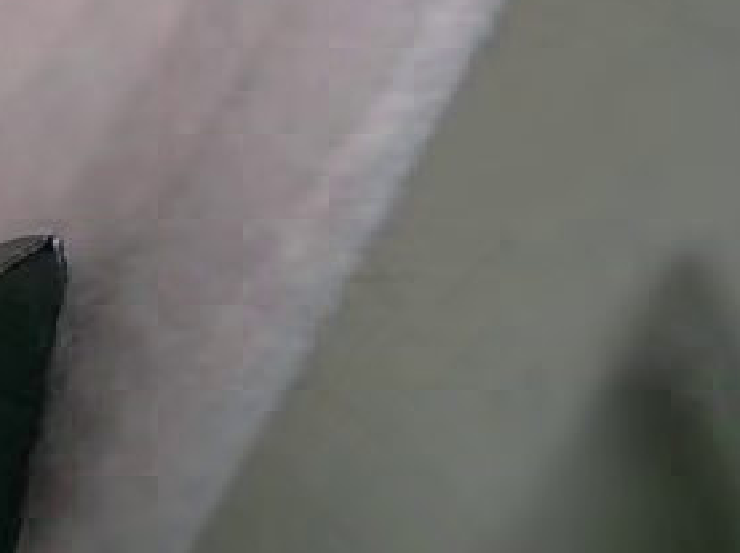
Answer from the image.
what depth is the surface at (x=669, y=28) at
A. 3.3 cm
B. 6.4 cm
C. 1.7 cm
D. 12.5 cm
D

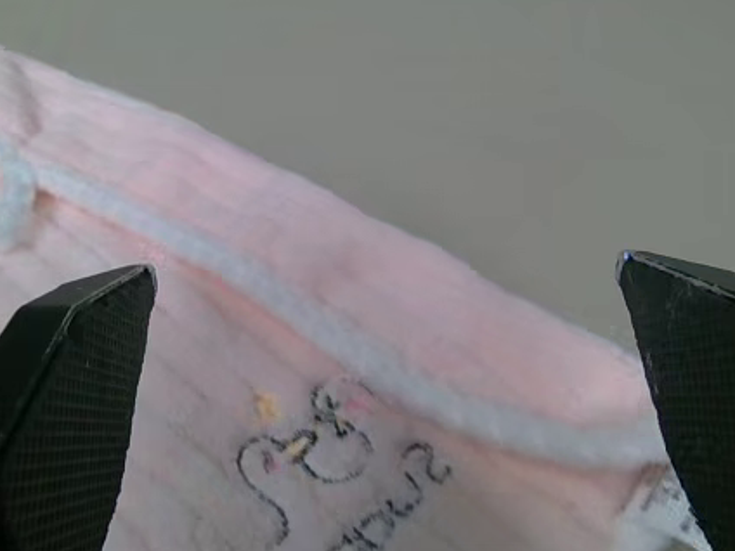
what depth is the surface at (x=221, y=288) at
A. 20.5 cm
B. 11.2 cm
A

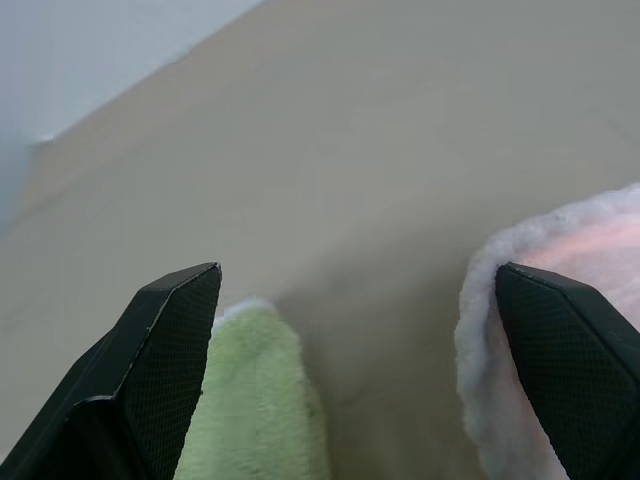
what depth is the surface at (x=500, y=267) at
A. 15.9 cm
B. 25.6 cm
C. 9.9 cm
C

